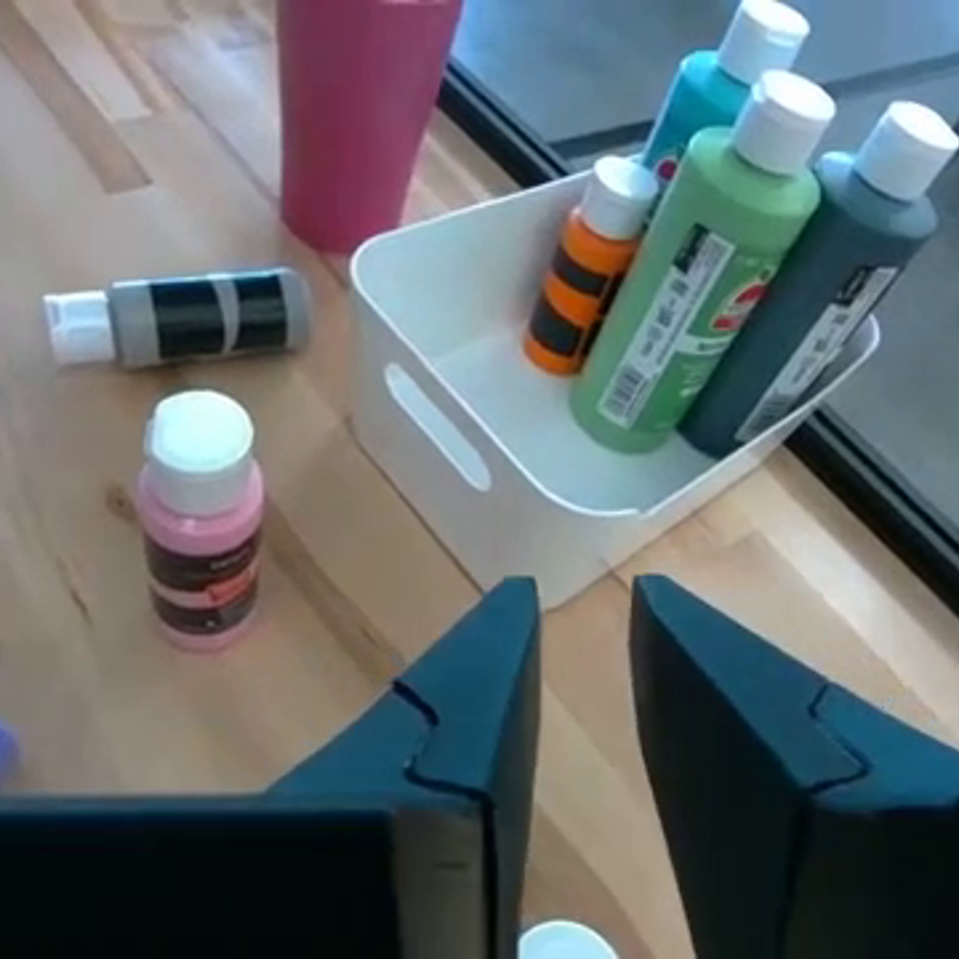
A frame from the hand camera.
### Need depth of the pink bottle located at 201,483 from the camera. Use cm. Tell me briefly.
The camera sees the pink bottle located at 201,483 at a depth of 22.0 centimeters.

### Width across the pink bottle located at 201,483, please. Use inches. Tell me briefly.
The breadth of the pink bottle located at 201,483 is about 1.2 inches.

